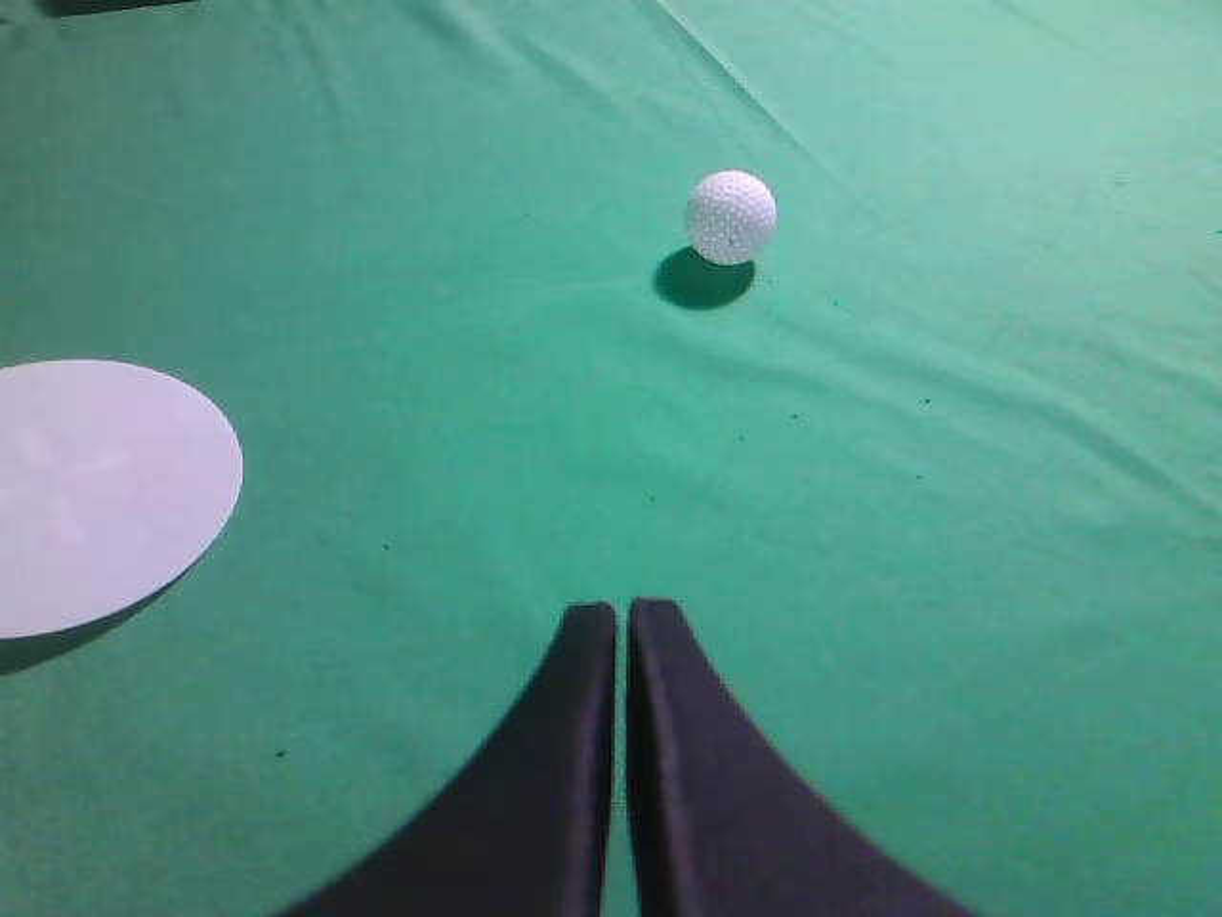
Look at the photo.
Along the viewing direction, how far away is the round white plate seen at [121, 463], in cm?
Roughly 32.0 centimetres.

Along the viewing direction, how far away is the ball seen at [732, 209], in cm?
Roughly 39.0 centimetres.

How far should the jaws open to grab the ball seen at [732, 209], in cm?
Roughly 3.8 centimetres.

